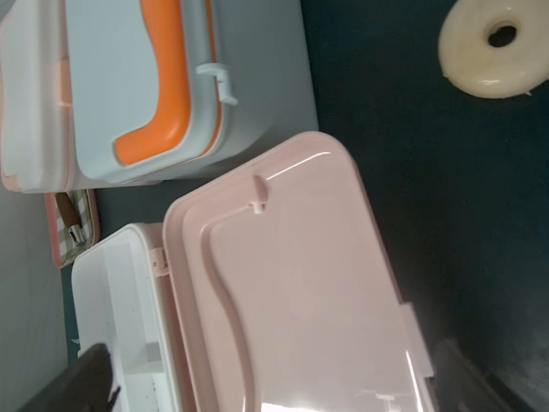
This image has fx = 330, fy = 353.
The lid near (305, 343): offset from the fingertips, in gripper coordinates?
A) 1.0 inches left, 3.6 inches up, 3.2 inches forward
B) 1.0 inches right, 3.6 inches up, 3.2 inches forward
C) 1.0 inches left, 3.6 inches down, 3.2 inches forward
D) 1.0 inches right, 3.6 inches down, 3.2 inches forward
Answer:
D) 1.0 inches right, 3.6 inches down, 3.2 inches forward
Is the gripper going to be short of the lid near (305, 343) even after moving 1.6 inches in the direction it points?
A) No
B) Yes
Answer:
B) Yes
